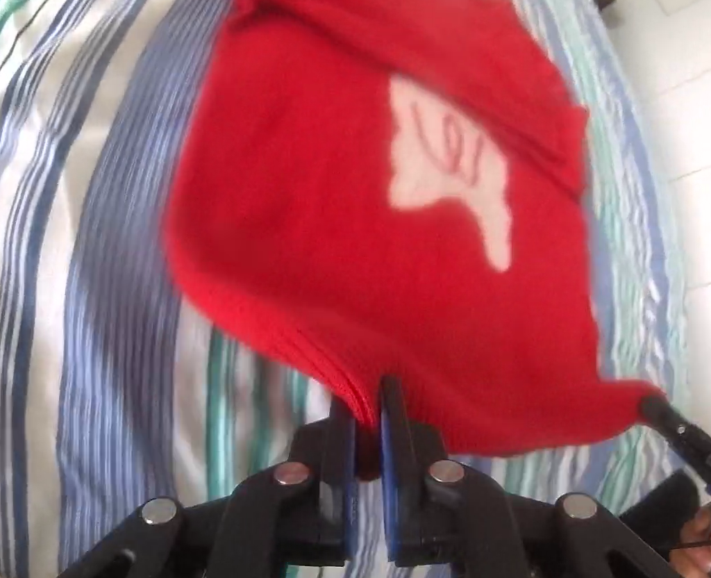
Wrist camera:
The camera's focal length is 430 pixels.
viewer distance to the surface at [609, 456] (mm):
348
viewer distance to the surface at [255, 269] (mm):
190
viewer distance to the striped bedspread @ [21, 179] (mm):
138
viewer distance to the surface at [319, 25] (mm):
238
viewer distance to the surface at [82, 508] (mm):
126
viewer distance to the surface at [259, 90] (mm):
216
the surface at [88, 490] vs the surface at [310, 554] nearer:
surface at [310, 554]
